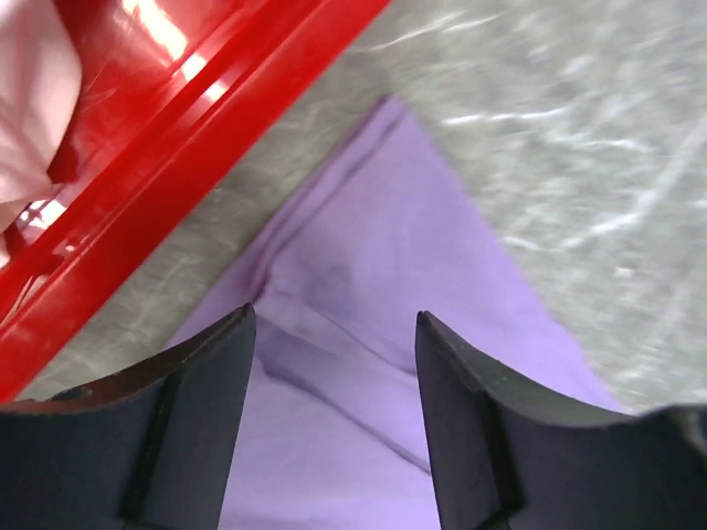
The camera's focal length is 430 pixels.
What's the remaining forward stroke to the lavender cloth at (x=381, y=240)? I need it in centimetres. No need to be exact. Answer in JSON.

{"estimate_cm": 7}

